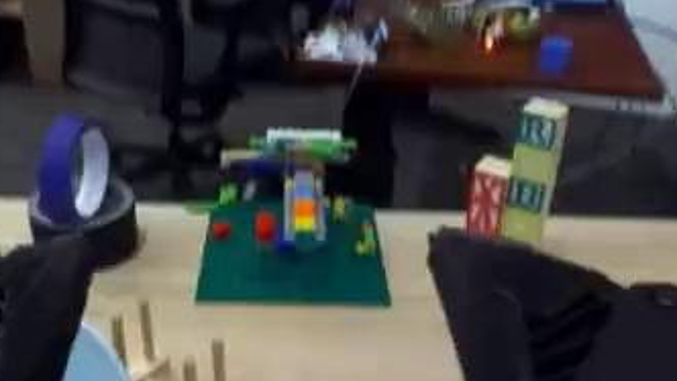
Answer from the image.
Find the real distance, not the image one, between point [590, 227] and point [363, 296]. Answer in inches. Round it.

Around 10 inches.

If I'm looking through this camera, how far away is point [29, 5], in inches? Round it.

Its depth is about 121 inches.

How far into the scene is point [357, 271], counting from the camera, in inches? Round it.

About 26 inches.

